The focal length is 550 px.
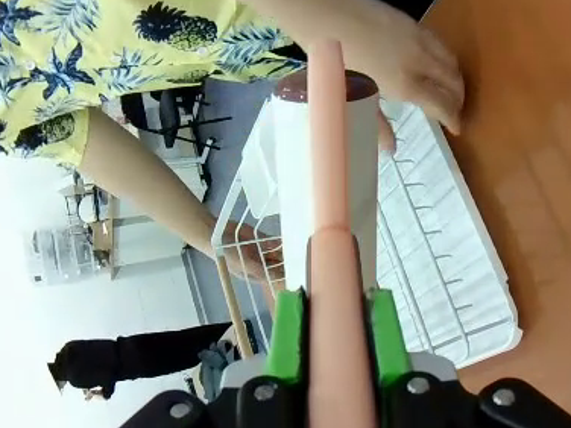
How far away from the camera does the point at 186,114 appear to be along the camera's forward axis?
4.536 m

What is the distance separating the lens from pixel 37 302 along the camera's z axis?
195.95 inches

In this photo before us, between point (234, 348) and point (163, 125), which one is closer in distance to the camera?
point (234, 348)

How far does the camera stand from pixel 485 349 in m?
0.481

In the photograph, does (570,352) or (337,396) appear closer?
(337,396)

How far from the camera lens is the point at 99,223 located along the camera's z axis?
466.5cm

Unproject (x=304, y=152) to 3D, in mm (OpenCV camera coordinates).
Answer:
(6, -20, 183)

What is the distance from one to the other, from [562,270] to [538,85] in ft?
0.505

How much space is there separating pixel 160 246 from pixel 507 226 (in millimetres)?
5116

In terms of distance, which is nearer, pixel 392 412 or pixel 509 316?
pixel 392 412

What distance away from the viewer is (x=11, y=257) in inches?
198.36

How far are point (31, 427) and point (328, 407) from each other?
5361 millimetres

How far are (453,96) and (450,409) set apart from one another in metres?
0.392

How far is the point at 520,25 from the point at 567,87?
7.2cm

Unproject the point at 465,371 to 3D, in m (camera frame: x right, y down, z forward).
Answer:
(0.186, 0.168, 0.545)

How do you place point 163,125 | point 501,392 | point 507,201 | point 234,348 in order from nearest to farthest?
point 501,392, point 507,201, point 234,348, point 163,125

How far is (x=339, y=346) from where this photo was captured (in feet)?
0.413

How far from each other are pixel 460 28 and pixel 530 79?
10.1 centimetres

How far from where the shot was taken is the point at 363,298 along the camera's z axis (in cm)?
14.4

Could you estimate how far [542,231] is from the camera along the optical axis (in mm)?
425

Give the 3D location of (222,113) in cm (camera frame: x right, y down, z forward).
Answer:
(-50.4, -78.7, 428.0)

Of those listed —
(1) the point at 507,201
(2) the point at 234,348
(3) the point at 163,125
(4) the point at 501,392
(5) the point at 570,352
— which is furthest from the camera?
(3) the point at 163,125

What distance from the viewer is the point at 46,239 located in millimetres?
5131
